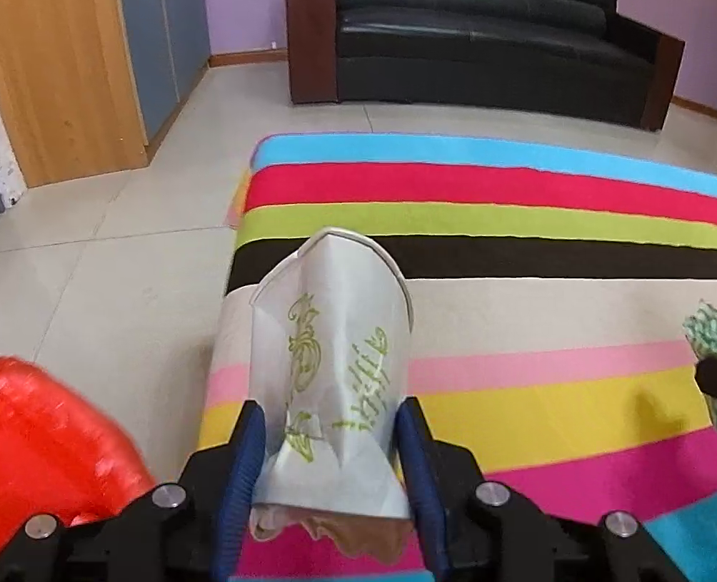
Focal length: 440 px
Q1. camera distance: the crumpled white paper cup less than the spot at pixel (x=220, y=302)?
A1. Yep

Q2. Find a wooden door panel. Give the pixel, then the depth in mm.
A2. (x=48, y=15), 833 mm

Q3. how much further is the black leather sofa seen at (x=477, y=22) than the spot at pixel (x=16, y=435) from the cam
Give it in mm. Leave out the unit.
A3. 1298

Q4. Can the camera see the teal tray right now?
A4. Nope

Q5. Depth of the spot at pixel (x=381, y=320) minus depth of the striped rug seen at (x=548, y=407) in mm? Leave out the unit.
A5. -85

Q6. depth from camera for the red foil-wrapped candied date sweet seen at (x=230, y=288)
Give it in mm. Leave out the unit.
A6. Not in this picture

